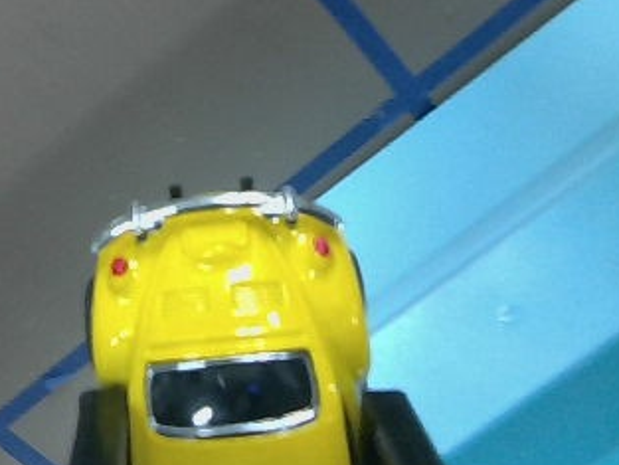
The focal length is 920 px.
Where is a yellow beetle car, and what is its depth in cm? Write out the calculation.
Position in the image: (226, 317)
Opposite edges: (127, 398), (362, 384)
Apparent size = √((362 − 127)² + (398 − 384)²) = 235 px
True size ≈ 3.7 cm
Distance from the camera = focal length × true size ÷ apparent size = 920 × 3.7 ÷ 235 = 14.5 cm
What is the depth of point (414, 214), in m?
0.330
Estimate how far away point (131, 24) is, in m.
0.355
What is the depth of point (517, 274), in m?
0.413
